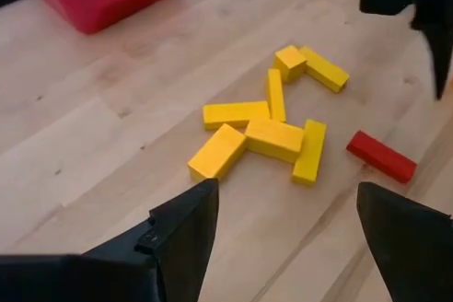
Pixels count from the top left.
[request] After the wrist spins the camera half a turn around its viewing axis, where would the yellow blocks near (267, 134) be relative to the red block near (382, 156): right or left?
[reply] right
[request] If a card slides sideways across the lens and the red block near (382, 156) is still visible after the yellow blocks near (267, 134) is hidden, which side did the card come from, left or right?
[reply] left
